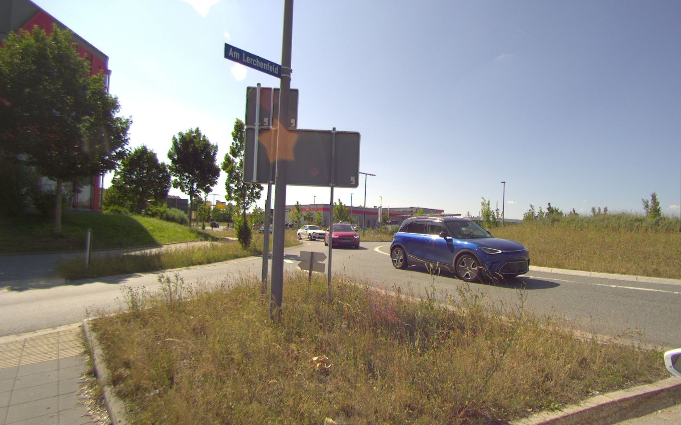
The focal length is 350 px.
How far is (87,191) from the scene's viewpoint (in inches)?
937

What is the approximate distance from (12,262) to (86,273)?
120 inches

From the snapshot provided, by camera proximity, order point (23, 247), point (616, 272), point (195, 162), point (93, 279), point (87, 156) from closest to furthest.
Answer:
1. point (93, 279)
2. point (616, 272)
3. point (23, 247)
4. point (87, 156)
5. point (195, 162)

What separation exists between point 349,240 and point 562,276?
12697mm

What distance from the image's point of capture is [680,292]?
23.8ft

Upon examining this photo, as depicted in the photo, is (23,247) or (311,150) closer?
(311,150)

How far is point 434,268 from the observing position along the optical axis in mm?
10648

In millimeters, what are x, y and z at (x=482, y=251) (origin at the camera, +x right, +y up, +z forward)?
(3445, -860, 8653)

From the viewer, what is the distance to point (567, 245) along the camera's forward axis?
45.2ft

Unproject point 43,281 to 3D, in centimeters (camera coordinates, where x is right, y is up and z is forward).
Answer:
(-680, -144, 794)

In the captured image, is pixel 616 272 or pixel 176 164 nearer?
pixel 616 272

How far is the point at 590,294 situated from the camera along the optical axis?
6.96 metres

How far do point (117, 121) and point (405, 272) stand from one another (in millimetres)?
14280

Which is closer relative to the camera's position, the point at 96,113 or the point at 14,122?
the point at 96,113

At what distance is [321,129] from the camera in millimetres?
5750

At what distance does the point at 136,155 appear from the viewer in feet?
139

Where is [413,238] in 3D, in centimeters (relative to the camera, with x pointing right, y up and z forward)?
(205, -65, 1016)

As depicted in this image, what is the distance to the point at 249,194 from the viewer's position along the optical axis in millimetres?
17869

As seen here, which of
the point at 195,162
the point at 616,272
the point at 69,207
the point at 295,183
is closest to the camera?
the point at 295,183

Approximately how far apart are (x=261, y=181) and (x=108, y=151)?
13131 mm

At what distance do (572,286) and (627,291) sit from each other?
0.97m

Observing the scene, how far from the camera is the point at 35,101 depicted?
12234mm

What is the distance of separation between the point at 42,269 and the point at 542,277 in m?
13.2
